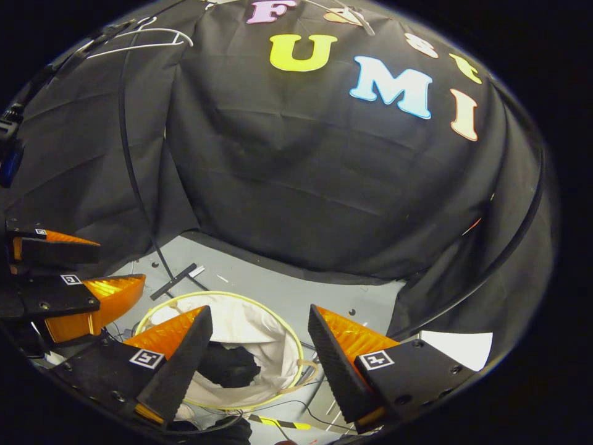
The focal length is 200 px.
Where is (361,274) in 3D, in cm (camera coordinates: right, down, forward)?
(38.7, 33.4, 108.5)

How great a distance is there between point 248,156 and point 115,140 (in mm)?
643

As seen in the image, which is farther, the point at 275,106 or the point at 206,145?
the point at 206,145

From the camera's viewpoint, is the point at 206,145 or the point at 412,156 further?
the point at 206,145

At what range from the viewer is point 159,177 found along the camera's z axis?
2.768 feet

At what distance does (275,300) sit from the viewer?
2.984 feet

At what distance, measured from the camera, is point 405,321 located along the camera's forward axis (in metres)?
0.792

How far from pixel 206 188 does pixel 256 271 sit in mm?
577

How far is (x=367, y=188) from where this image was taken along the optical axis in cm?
79.9

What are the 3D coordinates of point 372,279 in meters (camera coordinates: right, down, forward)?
(0.470, 0.378, 1.101)

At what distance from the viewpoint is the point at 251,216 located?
38.97 inches

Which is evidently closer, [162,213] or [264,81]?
[264,81]

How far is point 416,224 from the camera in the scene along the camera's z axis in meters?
0.845

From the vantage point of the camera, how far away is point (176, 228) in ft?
3.421

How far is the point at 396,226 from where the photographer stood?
0.873m

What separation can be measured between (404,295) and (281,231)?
2.744ft

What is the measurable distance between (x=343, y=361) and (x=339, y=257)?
3.301ft

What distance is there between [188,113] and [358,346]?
3.423 feet

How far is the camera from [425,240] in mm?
877

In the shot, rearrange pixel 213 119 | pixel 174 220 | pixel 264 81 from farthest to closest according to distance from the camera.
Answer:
pixel 174 220 → pixel 213 119 → pixel 264 81

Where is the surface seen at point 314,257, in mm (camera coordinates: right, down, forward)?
(101, 216, 1075)

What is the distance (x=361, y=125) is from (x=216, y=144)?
2.073 feet

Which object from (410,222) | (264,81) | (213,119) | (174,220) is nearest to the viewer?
(264,81)
